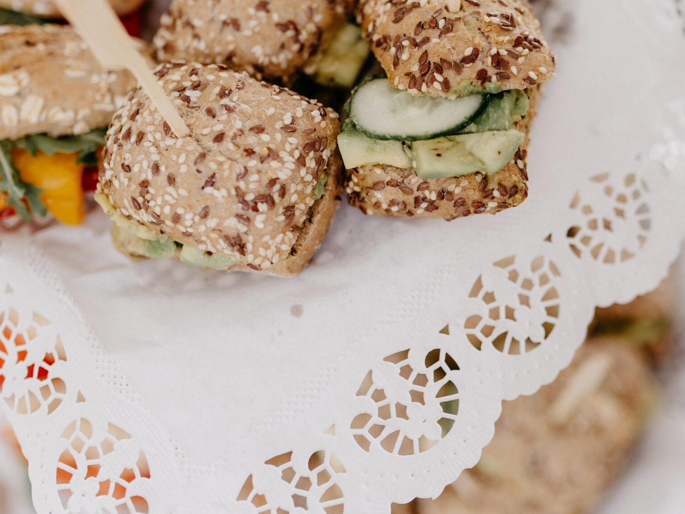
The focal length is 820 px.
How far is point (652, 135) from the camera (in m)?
0.24
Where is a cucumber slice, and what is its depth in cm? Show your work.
Location: (409, 112)
Edge pixels: (346, 109), (476, 115)
Size in the image = sqrt((476 - 346)**2 + (115 - 109)**2) = 130 px
True size ~ 3.3 cm
Depth = focal length * true size / size in the image = 820 * 3.3 / 130 = 20.8 cm
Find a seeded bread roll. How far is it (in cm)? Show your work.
Location: (227, 169)
Edge pixels: (107, 132), (335, 201)
Size in the image = sqrt((335 - 107)**2 + (201 - 132)**2) = 238 px
True size ~ 6.1 cm
Depth = focal length * true size / size in the image = 820 * 6.1 / 238 = 21.0 cm
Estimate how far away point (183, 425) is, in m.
0.20
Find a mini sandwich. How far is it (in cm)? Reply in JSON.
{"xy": [444, 96], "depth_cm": 21.0}
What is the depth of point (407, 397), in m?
0.21
